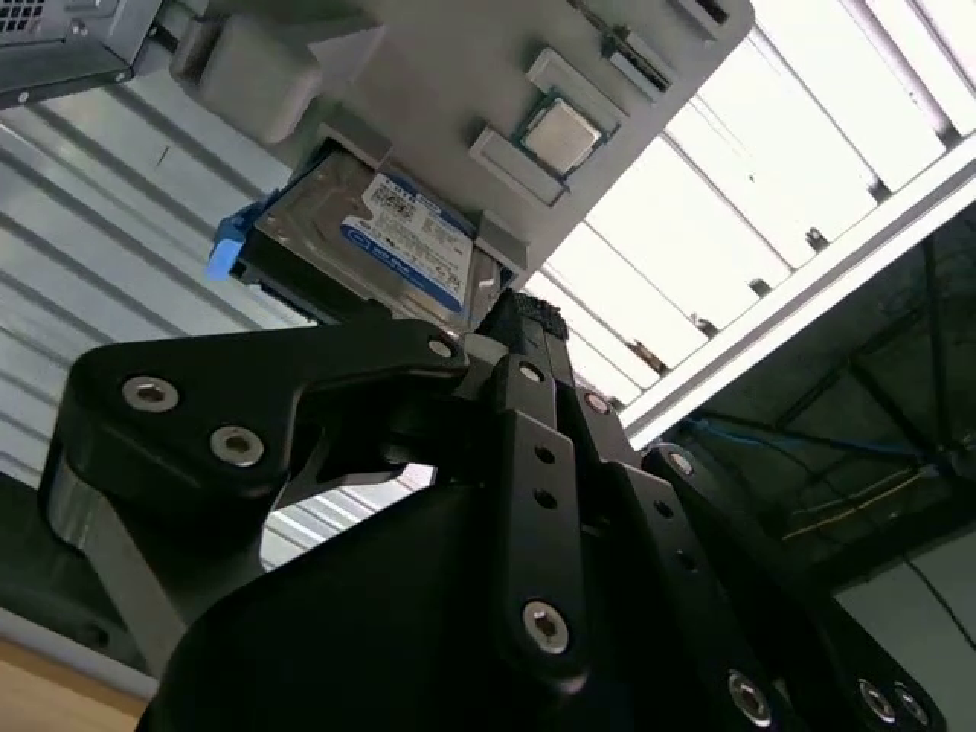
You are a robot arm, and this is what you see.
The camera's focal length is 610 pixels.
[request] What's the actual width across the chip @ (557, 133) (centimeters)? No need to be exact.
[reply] 3
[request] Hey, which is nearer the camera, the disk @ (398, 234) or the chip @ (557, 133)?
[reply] disk
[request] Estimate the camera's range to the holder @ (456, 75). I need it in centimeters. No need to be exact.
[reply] 31
